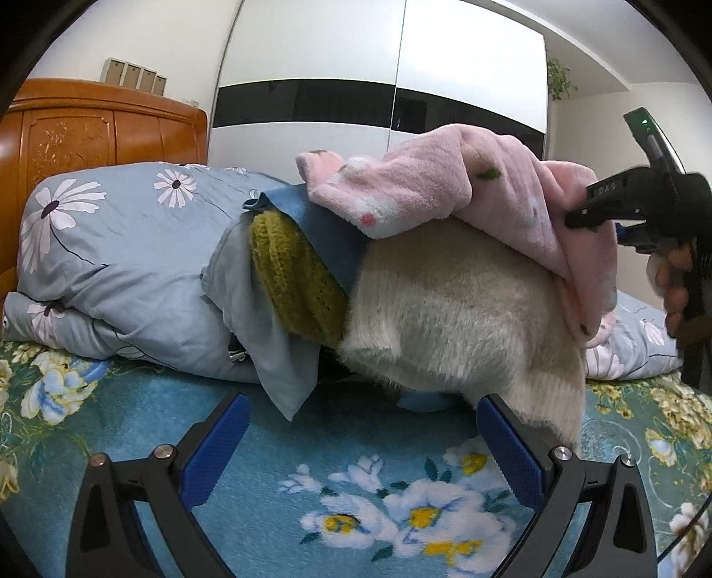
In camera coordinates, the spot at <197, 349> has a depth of 25 cm.
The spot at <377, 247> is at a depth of 18 cm.
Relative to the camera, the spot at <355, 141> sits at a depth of 129 cm.
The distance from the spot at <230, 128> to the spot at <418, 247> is 166 cm.
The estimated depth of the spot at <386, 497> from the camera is 18 cm.
